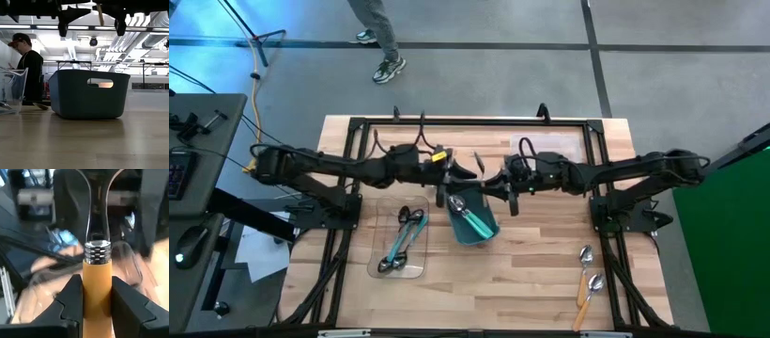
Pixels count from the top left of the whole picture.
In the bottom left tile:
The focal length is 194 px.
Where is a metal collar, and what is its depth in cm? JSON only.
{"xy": [97, 250], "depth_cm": 8.9}
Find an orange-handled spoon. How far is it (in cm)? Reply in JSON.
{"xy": [97, 283], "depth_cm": 9.0}
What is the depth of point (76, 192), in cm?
15.3
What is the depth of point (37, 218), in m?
0.203
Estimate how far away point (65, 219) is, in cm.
17.9
